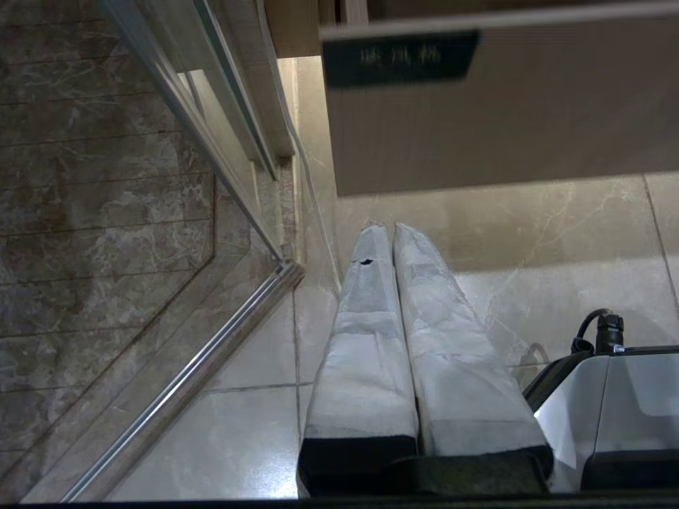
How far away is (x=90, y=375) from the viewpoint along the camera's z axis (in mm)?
383

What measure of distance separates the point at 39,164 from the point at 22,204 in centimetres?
4.1

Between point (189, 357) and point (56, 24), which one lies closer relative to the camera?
point (189, 357)

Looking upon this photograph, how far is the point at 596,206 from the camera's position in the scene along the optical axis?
0.408m

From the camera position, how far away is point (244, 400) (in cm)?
39.1

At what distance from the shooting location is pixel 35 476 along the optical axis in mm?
366

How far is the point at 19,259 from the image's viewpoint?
1.337ft

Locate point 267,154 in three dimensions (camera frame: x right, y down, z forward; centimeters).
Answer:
(-6.0, -8.3, 38.6)

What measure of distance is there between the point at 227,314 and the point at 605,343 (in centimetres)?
28.4

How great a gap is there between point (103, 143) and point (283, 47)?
0.216 m

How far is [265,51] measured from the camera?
305 mm

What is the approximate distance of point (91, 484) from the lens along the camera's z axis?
364 mm

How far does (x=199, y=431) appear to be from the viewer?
0.384 meters

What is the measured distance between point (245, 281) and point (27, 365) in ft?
0.622

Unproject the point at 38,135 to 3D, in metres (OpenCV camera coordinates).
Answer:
(-0.284, -0.112, 0.442)

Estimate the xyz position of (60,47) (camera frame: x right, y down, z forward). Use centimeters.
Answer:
(-27.7, -20.5, 46.4)

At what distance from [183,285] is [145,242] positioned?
5.5 cm

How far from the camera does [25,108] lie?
1.472 ft

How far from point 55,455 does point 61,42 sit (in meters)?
0.387

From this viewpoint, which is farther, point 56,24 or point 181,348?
point 56,24
